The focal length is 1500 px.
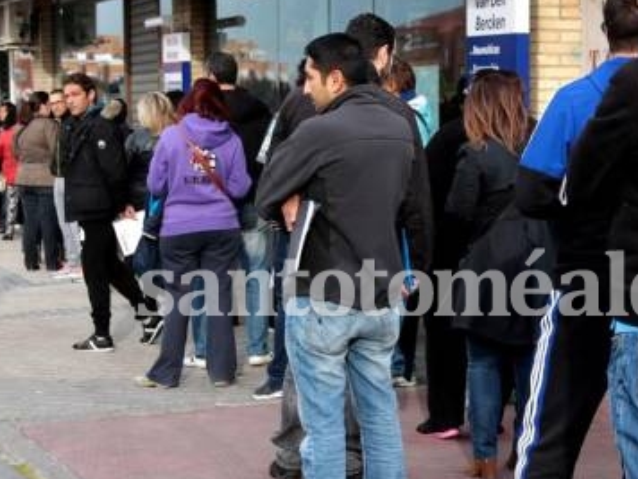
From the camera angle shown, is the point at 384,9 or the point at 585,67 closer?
the point at 585,67

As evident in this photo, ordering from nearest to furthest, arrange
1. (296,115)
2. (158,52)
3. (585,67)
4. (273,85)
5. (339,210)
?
1. (339,210)
2. (296,115)
3. (585,67)
4. (273,85)
5. (158,52)

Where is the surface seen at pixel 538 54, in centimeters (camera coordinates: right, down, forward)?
(142, -119, 961)

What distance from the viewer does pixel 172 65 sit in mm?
16868

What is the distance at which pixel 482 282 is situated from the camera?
610 centimetres

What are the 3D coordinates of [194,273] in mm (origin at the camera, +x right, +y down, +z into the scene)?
(-711, 196, 8667)

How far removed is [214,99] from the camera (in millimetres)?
8670

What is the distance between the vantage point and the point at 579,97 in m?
4.18

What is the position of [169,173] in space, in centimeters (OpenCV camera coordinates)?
(-84, -37, 855)

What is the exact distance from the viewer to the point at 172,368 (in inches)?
353

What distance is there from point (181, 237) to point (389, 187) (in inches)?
138

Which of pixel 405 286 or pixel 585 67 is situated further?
pixel 585 67

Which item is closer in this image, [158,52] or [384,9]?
[384,9]

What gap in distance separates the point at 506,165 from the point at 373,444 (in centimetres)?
165

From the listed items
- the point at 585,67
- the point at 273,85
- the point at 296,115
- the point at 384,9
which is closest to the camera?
the point at 296,115

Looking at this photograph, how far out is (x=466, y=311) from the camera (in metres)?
6.14

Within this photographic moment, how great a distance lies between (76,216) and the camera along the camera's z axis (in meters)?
9.97

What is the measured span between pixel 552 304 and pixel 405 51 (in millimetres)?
7902

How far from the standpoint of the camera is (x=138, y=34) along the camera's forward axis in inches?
767

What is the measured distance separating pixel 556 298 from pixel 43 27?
2010 centimetres

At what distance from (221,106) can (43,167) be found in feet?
23.3

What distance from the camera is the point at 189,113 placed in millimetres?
8696

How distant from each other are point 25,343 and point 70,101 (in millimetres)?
1772
